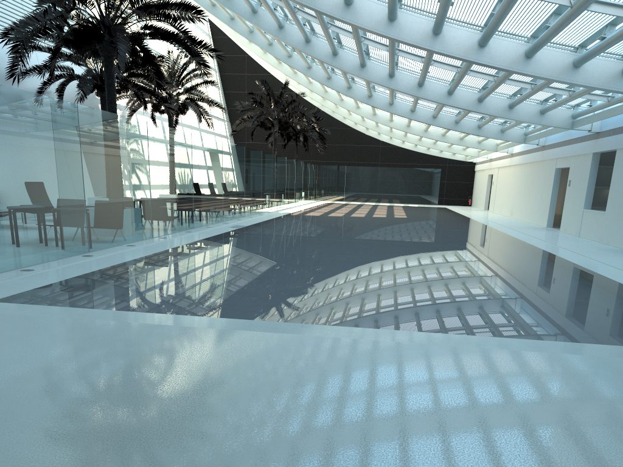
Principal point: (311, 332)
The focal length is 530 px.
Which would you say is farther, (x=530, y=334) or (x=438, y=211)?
(x=438, y=211)

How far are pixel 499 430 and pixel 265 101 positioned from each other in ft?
97.5

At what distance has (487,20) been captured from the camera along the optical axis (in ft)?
34.1

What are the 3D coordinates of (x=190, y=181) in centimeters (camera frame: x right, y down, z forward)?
(-343, -428, 1505)

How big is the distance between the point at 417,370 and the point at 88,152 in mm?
8324

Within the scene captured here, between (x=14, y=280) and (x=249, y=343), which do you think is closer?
(x=249, y=343)

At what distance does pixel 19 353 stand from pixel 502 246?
12.6m

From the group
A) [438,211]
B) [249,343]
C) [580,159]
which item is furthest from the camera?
[438,211]

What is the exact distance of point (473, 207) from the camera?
39.7 meters

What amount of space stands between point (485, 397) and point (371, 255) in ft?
26.1

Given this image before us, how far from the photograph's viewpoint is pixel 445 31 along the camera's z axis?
10797mm

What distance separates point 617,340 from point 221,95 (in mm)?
40651

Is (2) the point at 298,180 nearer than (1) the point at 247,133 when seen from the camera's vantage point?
Yes

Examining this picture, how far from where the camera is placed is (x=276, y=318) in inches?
236

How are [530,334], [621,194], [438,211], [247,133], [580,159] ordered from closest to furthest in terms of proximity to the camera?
[530,334] → [621,194] → [580,159] → [438,211] → [247,133]

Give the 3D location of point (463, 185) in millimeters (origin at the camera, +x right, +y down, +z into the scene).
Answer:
(11593, -11186, 40508)

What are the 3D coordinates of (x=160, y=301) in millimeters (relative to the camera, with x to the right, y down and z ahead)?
(-1884, -386, 6637)

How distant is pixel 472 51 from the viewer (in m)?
10.8

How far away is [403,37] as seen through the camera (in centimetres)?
1093

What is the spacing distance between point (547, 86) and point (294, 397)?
1238cm

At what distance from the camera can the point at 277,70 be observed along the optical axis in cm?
3405

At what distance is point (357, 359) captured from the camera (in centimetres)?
459

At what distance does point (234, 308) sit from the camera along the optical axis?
252 inches
